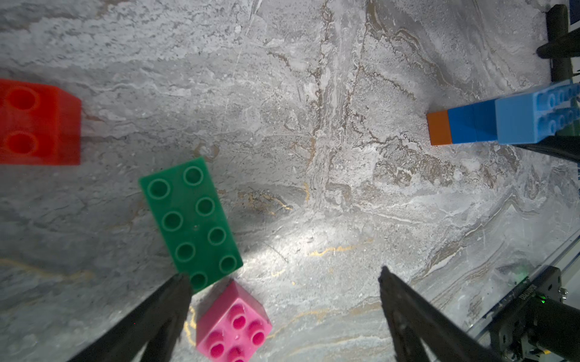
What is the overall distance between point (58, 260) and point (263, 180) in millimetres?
111

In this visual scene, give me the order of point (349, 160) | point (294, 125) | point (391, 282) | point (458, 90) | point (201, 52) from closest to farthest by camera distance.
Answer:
point (391, 282), point (201, 52), point (294, 125), point (349, 160), point (458, 90)

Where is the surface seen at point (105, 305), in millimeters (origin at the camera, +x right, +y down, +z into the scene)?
(-96, 67, 108)

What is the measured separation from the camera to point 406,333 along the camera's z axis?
0.082 m

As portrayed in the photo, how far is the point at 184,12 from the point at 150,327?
14.8 centimetres

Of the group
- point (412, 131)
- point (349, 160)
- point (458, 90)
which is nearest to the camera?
point (349, 160)

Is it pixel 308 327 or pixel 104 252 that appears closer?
pixel 104 252

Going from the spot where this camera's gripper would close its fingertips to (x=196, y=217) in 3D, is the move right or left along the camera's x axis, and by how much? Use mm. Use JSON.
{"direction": "left", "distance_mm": 47}

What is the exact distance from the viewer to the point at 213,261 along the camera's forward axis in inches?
4.31

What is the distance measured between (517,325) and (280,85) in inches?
16.37

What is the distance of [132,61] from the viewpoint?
0.363 feet

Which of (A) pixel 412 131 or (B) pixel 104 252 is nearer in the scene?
(B) pixel 104 252

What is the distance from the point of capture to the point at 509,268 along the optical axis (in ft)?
0.917

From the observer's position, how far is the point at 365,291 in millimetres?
179

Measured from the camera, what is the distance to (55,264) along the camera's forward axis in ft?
0.327

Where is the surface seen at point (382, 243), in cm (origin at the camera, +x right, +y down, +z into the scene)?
(8.9, 6.2, 18.6)

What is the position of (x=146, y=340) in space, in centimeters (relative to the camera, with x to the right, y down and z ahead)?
(-4.8, 5.5, 7.0)

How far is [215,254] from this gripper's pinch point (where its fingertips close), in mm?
42

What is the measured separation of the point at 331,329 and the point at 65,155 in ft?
0.660

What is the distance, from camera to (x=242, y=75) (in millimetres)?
134

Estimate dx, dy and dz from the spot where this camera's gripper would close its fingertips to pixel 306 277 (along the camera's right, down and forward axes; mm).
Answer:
(16, 25, 60)

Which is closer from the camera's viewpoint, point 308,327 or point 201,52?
point 201,52

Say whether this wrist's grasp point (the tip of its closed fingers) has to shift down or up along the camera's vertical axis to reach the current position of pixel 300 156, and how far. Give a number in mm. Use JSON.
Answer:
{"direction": "up", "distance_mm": 61}

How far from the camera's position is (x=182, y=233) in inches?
4.06

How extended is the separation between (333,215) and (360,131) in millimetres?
71

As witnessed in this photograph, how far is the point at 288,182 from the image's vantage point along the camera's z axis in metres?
0.148

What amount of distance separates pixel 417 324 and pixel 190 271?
102mm
